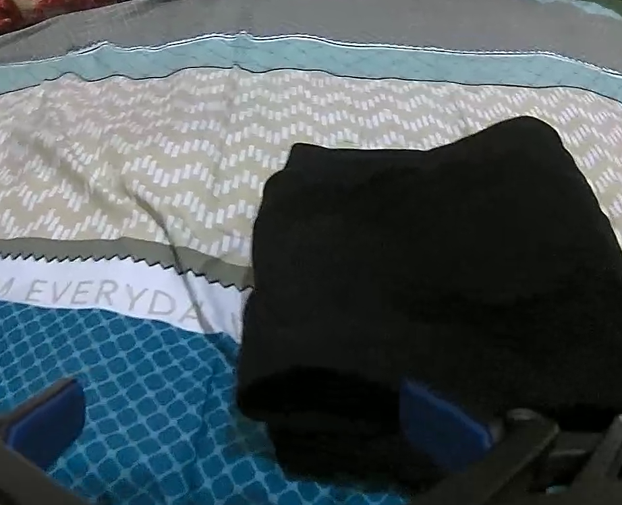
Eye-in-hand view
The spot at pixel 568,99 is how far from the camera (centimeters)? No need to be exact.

47 cm

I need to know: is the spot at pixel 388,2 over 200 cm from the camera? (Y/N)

N

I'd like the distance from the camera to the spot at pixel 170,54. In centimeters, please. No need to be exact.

53 cm

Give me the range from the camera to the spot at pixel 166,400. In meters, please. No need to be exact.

0.24 m

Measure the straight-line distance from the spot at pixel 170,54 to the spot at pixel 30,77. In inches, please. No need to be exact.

7 in

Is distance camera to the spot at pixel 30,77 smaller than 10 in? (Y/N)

N

